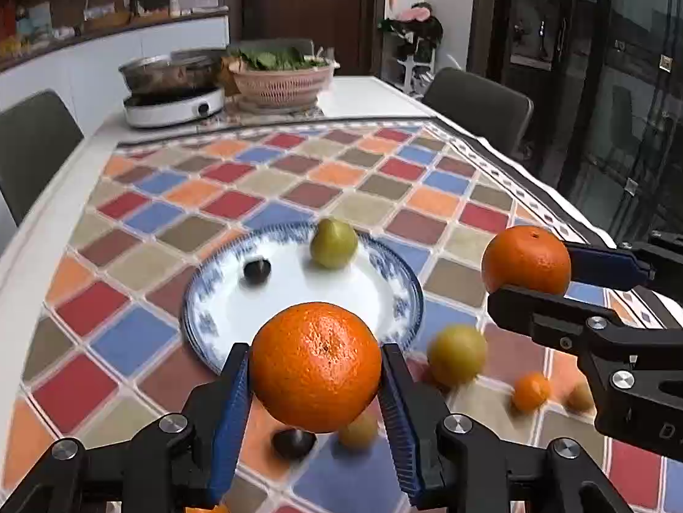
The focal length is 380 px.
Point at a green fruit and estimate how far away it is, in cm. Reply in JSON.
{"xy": [334, 241], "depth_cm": 36.1}
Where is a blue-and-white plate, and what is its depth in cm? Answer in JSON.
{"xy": [378, 285], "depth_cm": 36.3}
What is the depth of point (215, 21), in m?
1.60
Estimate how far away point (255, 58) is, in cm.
84.8
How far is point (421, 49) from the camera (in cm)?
193.0
